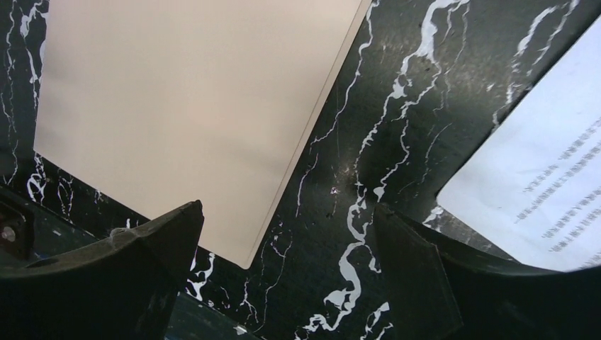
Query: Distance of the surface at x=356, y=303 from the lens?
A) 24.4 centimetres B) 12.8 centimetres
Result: A
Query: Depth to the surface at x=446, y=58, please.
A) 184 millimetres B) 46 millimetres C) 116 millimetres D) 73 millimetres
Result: A
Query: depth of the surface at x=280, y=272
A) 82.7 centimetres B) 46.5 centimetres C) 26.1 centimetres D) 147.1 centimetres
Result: C
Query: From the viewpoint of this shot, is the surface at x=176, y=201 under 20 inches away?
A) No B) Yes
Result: B
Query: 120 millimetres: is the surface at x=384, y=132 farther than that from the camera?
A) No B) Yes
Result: B
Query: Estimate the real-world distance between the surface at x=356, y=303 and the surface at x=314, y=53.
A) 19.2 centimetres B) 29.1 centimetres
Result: A
